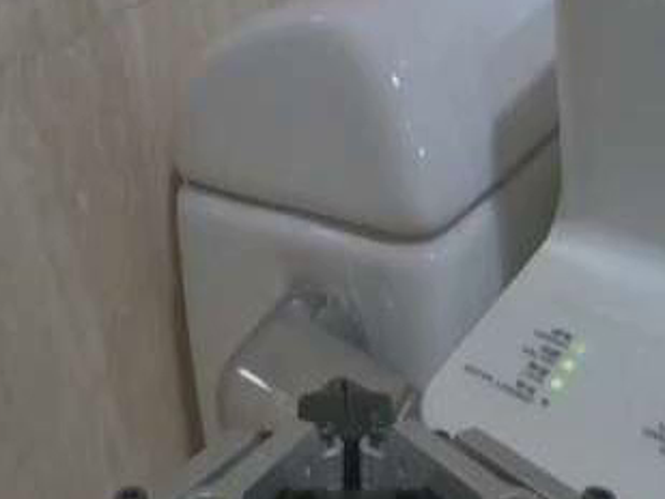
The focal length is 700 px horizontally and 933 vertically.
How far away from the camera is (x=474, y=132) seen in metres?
0.27

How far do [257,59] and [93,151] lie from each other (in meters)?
0.11

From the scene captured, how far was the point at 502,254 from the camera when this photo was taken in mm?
279

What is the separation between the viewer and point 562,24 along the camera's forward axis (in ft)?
0.73

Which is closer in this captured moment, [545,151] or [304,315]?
[304,315]

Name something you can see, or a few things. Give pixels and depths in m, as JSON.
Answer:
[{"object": "chrome flush lever", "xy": [278, 366], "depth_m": 0.253}, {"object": "toilet bowl", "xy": [354, 259], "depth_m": 0.266}]

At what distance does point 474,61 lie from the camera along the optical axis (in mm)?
271

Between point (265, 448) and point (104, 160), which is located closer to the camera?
point (265, 448)

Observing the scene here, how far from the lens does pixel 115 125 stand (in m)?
0.35

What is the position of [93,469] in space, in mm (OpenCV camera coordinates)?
(-120, 83, 351)

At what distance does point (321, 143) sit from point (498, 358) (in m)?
0.10

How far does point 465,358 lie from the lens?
206mm

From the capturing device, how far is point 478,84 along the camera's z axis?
270 millimetres

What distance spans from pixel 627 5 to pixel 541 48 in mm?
95

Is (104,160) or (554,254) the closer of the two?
(554,254)

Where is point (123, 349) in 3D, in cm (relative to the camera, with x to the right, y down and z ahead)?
(-10.8, 3.8, 35.9)

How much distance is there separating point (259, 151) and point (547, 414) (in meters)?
0.15

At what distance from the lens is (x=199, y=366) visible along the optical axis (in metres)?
0.36
